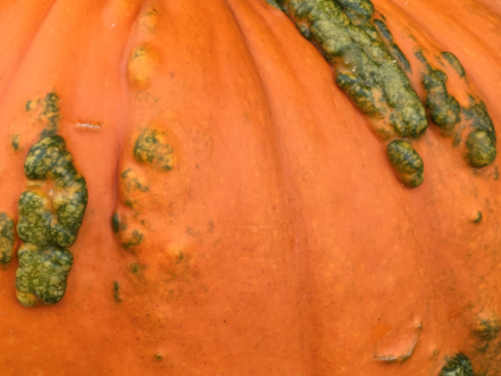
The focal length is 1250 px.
[request] Am I right that the green mottled blotch at <48, 212> is wider than 0.009 meters? (yes/no)
[reply] yes
[request] Quick question, how long is the green mottled blotch at <48, 212>? Answer in a sentence.
[reply] Judging from the image, the green mottled blotch at <48, 212> is about 0.069 meters long.
[request] Depth reading at the green mottled blotch at <48, 212>? Answer in a sentence.
[reply] The picture puts the green mottled blotch at <48, 212> at a depth of 0.411 meters.
